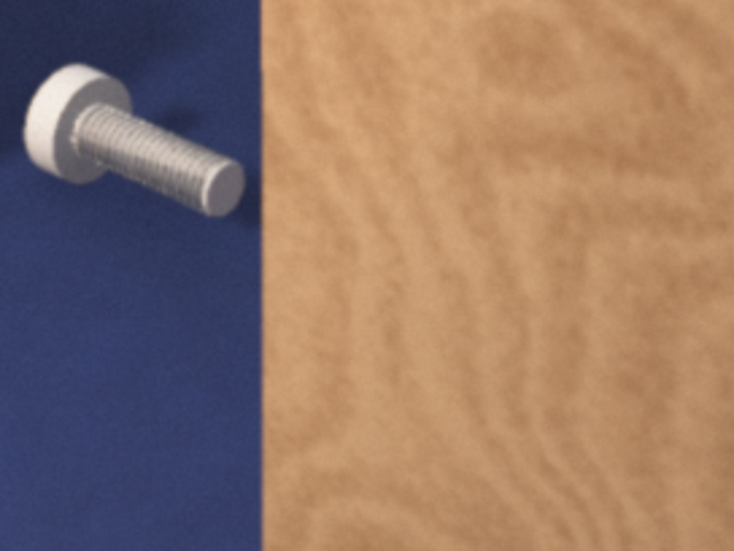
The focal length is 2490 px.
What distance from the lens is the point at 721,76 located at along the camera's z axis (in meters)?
0.371

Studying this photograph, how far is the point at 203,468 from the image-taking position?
71.4 centimetres

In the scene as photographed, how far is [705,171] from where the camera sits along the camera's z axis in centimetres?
37.9

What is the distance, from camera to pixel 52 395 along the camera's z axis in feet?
2.442

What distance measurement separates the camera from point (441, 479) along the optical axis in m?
0.441

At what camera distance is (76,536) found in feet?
2.250
